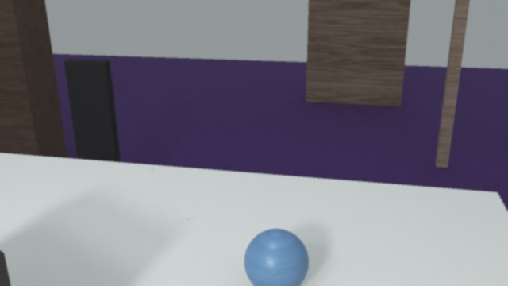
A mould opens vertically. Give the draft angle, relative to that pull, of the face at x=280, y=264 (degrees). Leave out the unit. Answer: 27
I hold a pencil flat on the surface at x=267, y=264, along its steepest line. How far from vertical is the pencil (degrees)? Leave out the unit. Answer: 27
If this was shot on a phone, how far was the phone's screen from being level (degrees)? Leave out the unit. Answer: 70
